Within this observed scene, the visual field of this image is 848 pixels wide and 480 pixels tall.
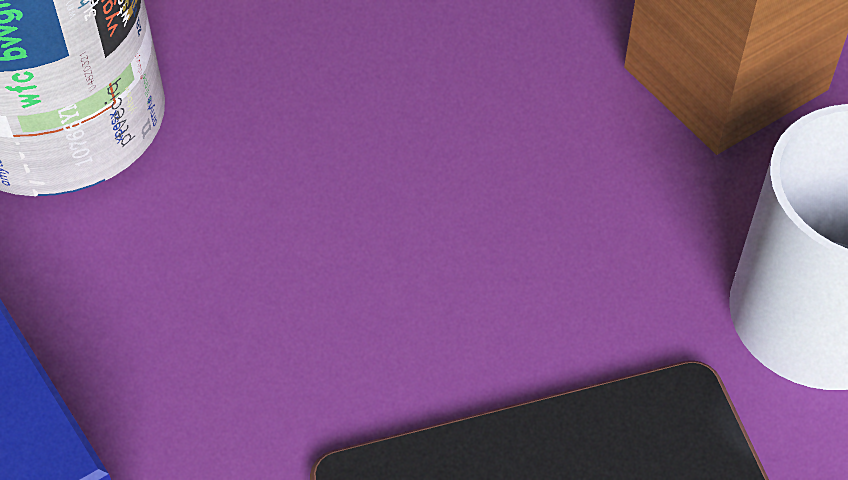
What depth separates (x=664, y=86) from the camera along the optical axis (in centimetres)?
56.9

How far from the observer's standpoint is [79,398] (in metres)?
0.498

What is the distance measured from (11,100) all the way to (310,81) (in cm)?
13.3

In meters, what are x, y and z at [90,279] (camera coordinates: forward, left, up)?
(0.528, 0.124, -0.015)

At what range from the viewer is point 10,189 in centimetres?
54.2

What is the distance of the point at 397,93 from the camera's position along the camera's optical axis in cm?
58.3

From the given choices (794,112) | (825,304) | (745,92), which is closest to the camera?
(825,304)

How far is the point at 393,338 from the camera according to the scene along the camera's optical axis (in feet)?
1.681

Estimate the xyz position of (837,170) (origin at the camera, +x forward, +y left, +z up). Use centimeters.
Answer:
(50.1, -14.6, 2.5)

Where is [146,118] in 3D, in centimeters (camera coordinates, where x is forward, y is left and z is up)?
(54.8, 10.7, 4.7)

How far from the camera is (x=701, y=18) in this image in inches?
20.69

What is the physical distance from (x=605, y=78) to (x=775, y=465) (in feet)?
0.603

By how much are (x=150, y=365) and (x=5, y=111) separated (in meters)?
0.104

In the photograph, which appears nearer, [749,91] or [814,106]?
[749,91]

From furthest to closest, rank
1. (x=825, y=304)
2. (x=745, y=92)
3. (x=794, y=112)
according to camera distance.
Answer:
(x=794, y=112) > (x=745, y=92) > (x=825, y=304)

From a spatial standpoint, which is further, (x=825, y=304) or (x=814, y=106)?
(x=814, y=106)

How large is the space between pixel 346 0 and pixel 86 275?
0.172 metres

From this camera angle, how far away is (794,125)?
0.471 meters

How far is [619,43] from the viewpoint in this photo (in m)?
0.599

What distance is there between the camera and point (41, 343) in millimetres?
511

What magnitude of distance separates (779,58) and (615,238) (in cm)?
9.2

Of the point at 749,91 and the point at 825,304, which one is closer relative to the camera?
the point at 825,304

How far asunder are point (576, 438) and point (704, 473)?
4.4 centimetres
